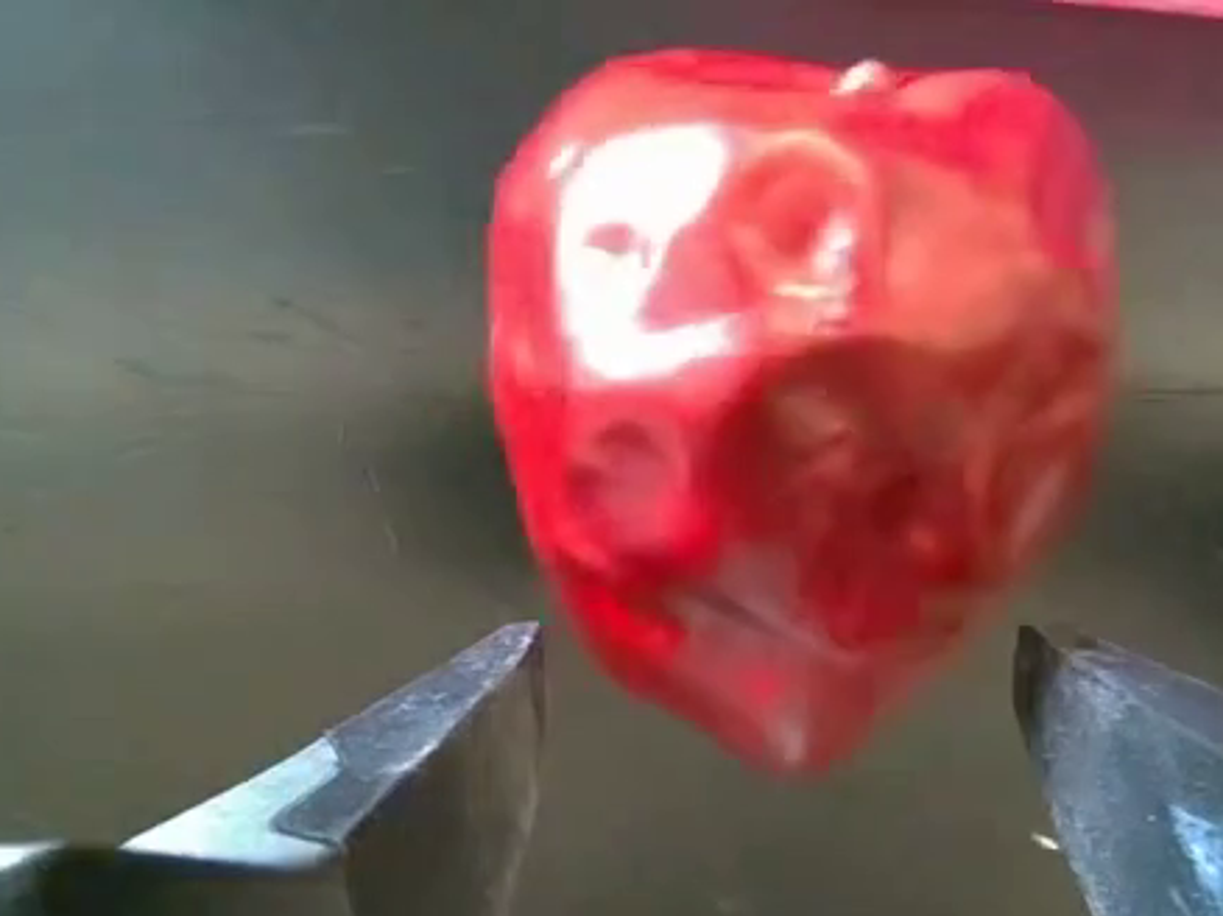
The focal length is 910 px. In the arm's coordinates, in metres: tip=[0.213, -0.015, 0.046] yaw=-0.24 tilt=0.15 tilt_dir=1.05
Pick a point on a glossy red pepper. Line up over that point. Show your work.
Glossy red pepper: at (797, 420)
Spot straight below the gripper: (799, 658)
Error right in the picture ≈ -0.004 m
Error up in the picture ≈ 0.031 m
Picture right, in the arm's axes = (cos(yaw), sin(yaw)) = (cos(-0.24), sin(-0.24)) = (0.971, -0.238)
Picture up, in the arm's axes = (-sin(yaw), cos(yaw)) = (0.238, 0.971)
Move = error right · picture right + error up · picture up = -0.004 · (0.971, -0.238) + 0.031 · (0.238, 0.971) = (0.003, 0.031) m
Target = tip + move = (0.213, -0.015) + (0.003, 0.031) = (0.216, 0.016) m
Distance to move = √(0.003² + 0.031²) = 0.031 m
Lined up already (within 0.02 m)? 0.031 ≥ 0.02, so no
